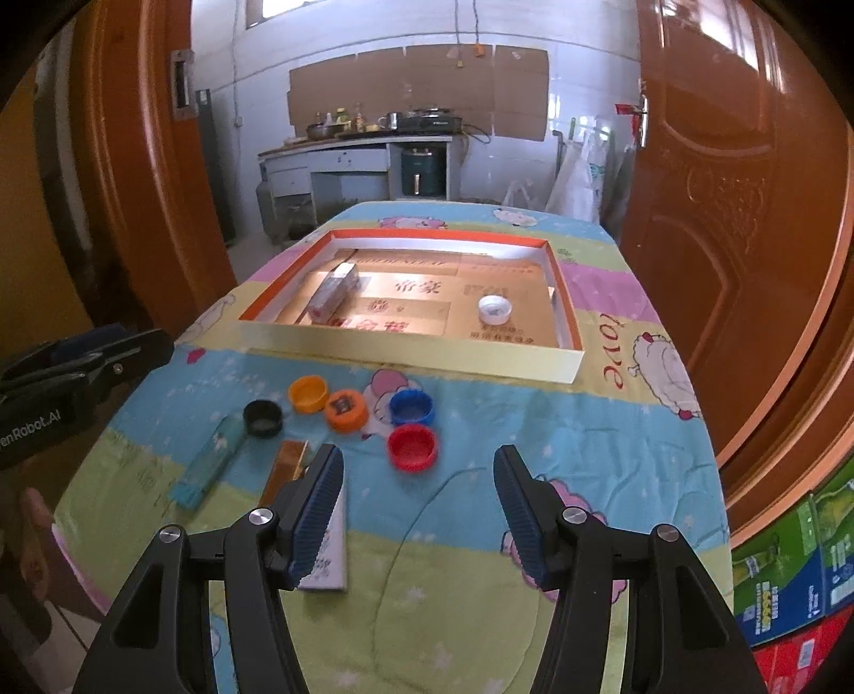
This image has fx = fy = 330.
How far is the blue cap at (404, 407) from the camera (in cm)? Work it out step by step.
Actual size ≈ 3.1 cm
Edges: (388, 408), (433, 406)
Size in the image = sqrt((433 - 388)^2 + (408 - 406)^2) = 45 px
Depth = focal length * actual size / size in the image = 330 * 3.1 / 45 = 22.7 cm
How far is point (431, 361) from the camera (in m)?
0.256
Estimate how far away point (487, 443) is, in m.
0.208
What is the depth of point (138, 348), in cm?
11.1
